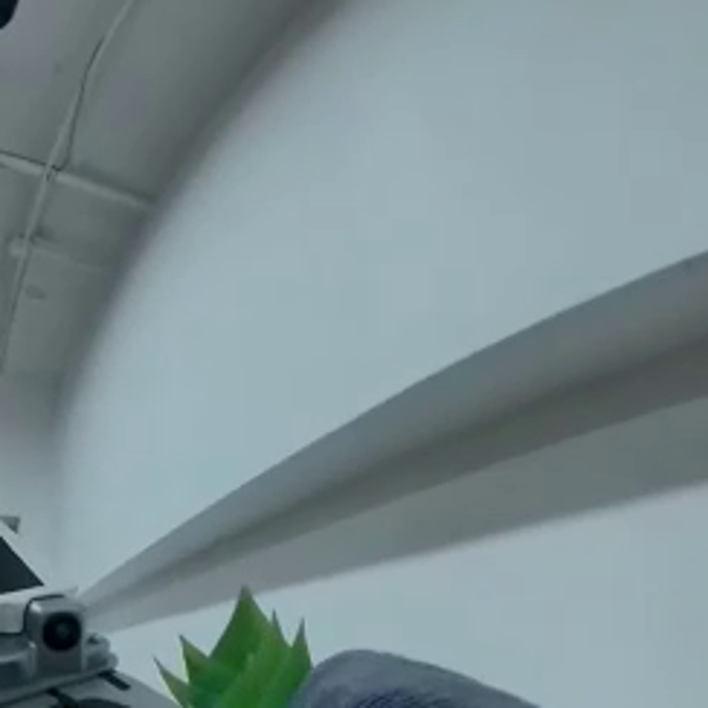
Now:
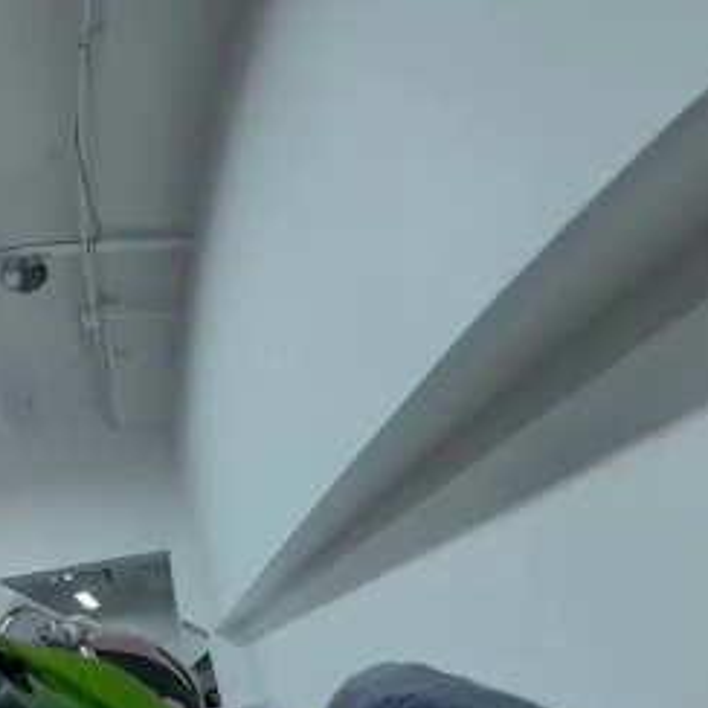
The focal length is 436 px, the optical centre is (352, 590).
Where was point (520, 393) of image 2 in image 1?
[450, 448]
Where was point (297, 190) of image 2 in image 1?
[291, 191]
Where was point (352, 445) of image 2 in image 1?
[273, 453]
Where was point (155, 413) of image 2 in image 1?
[48, 369]
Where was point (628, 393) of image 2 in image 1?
[552, 473]
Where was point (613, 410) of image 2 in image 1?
[535, 485]
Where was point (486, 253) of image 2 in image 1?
[474, 311]
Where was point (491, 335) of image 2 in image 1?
[451, 386]
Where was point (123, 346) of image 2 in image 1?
[40, 288]
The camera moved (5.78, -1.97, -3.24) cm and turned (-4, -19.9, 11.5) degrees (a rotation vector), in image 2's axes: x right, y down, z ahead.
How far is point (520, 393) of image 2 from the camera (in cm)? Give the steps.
In image 1: (450, 448)
Lens distortion: too large to triangulate
Estimated depth: about 53.8 cm
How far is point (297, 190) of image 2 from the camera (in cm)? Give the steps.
In image 1: (291, 191)
Lens distortion: too large to triangulate
Estimated depth: about 64.7 cm
